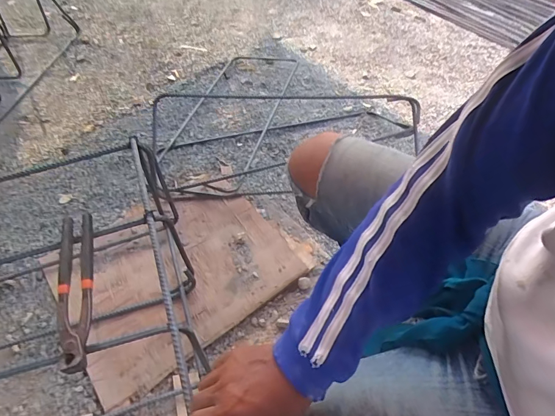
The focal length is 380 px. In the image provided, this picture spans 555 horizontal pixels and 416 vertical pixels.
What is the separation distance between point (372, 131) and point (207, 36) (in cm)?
78.2

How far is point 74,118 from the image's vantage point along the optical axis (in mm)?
1145

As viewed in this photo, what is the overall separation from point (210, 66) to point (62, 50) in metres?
0.514

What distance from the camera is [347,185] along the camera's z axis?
513 mm

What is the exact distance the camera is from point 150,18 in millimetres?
1502

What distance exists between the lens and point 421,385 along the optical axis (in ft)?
1.343

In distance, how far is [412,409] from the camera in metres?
0.387

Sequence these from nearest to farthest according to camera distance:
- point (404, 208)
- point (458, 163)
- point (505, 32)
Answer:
point (458, 163), point (404, 208), point (505, 32)

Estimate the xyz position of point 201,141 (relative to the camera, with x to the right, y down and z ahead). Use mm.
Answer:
(-221, -194, 1109)

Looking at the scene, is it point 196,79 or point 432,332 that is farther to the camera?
point 196,79

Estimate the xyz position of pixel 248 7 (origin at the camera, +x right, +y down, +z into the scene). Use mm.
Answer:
(-132, -915, 1746)

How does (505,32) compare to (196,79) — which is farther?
(505,32)

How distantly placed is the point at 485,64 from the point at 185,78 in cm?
117.5

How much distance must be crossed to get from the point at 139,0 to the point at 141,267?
1231 millimetres

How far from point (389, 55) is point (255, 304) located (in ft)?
4.004

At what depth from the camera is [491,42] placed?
1616mm

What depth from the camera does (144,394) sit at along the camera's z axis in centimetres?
66.6

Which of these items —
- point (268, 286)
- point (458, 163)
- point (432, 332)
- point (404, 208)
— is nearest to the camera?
point (458, 163)

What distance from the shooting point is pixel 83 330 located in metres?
0.453

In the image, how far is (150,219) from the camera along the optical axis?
21.95 inches

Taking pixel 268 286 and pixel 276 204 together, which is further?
pixel 276 204

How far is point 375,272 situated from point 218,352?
50.3 centimetres

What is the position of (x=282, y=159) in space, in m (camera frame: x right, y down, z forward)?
(0.014, -0.141, 1.106)
